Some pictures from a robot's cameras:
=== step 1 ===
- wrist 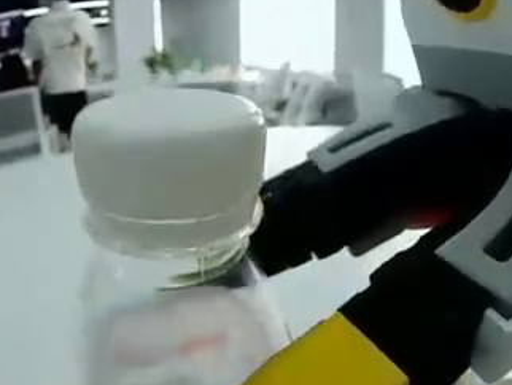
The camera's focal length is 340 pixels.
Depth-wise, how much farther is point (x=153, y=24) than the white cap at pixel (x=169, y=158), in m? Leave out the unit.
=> 4.78
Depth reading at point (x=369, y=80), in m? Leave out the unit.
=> 1.50
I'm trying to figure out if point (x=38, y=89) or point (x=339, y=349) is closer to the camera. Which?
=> point (x=339, y=349)
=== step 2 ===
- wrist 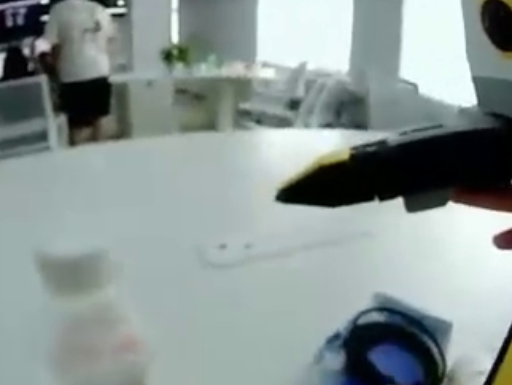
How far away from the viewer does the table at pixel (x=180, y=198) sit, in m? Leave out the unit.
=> 0.55
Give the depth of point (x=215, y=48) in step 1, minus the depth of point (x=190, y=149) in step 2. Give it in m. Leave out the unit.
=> 3.96
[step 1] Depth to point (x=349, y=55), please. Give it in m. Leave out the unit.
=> 2.94
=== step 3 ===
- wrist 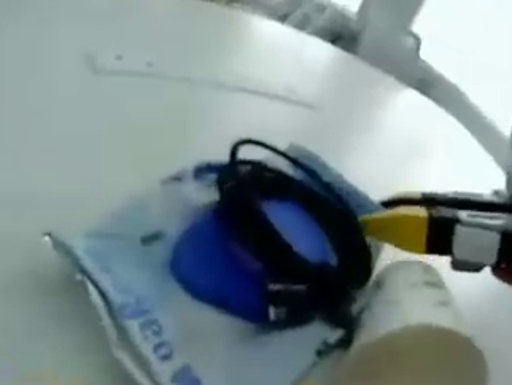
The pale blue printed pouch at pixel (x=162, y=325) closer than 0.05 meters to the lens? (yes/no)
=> no
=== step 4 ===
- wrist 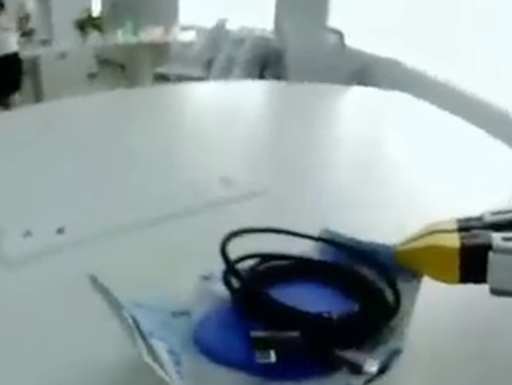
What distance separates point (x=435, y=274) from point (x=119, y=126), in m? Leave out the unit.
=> 0.52
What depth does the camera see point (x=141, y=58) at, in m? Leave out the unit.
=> 2.89
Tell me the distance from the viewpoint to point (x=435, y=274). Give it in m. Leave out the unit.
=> 0.19
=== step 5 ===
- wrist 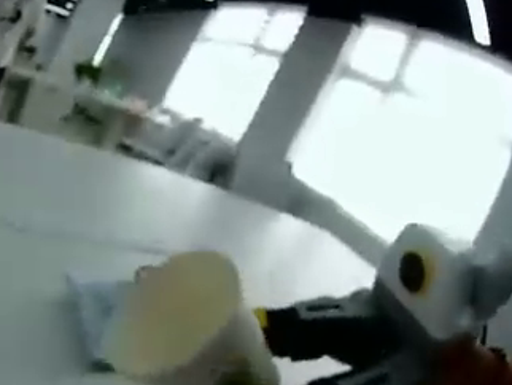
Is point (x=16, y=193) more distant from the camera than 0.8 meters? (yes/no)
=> no
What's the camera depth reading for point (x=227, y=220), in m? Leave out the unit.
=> 1.00
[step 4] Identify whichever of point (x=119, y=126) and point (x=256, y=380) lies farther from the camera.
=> point (x=119, y=126)
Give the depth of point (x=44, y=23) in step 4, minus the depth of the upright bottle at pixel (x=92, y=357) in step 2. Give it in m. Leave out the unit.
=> 3.67
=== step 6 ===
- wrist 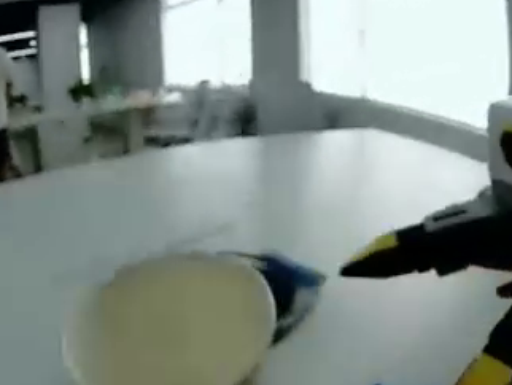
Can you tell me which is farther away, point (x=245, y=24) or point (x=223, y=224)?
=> point (x=245, y=24)
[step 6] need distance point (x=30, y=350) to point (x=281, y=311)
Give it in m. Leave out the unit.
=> 0.26
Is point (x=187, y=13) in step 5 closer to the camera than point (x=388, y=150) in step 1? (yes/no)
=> no
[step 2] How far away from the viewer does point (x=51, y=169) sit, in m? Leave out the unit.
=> 0.65
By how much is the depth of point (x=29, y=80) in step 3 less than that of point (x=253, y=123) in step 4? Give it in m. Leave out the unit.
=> 0.41
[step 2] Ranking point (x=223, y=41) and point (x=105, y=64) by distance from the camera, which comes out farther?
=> point (x=223, y=41)
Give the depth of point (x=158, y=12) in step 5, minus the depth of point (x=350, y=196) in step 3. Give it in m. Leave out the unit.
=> 4.90
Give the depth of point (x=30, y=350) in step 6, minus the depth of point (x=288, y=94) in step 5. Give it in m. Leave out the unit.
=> -2.98
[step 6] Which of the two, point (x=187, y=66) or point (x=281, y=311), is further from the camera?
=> point (x=187, y=66)
